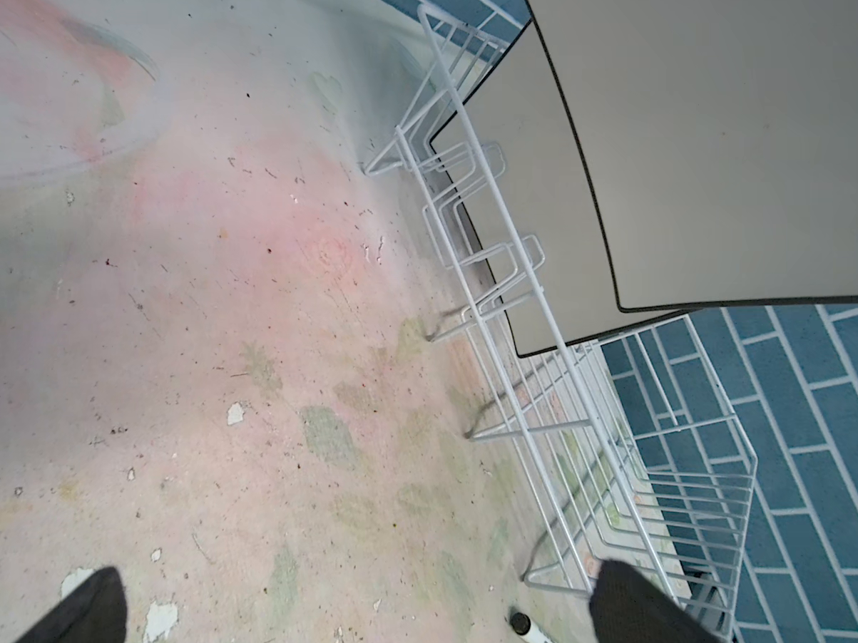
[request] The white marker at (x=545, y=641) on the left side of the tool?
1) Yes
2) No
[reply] 2
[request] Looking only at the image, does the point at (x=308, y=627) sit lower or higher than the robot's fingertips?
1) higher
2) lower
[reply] 2
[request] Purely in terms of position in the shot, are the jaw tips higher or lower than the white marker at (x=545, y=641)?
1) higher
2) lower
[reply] 1
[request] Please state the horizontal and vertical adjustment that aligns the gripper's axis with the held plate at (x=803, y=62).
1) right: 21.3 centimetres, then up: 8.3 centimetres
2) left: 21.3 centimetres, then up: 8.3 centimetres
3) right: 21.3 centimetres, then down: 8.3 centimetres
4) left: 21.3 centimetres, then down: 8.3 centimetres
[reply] 1
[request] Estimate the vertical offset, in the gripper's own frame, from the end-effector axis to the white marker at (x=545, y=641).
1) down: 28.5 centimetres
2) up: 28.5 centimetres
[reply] 1
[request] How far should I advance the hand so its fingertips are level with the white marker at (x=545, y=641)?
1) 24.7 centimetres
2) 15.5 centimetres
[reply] 2
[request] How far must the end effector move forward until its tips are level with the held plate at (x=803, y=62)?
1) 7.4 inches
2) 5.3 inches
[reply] 1
